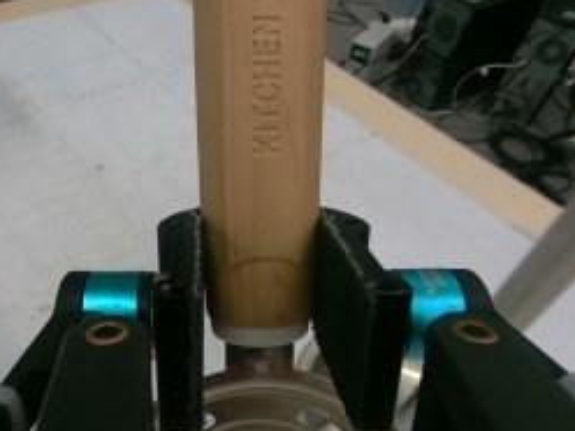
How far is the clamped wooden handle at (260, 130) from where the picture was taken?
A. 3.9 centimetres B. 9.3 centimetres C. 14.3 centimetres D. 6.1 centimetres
B
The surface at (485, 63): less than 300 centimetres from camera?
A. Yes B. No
A
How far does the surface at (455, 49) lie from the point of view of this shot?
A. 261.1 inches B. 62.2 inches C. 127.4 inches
B
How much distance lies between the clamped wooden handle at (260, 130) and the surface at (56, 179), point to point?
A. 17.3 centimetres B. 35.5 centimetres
B
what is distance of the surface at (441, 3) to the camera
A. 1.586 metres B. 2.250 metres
A
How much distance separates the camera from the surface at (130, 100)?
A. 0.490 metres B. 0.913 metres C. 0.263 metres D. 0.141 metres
A
